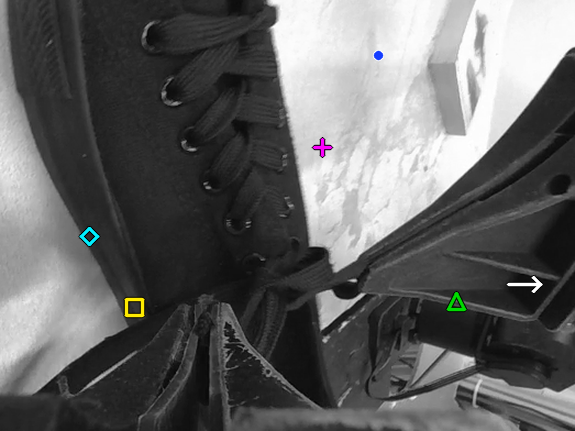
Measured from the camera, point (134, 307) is 16.7 centimetres away.
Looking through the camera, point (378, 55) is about 34.5 centimetres away.
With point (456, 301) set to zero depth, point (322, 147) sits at 9.1 centimetres.
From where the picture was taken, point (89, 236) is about 16.0 centimetres away.
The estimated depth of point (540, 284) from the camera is 21.2 centimetres.
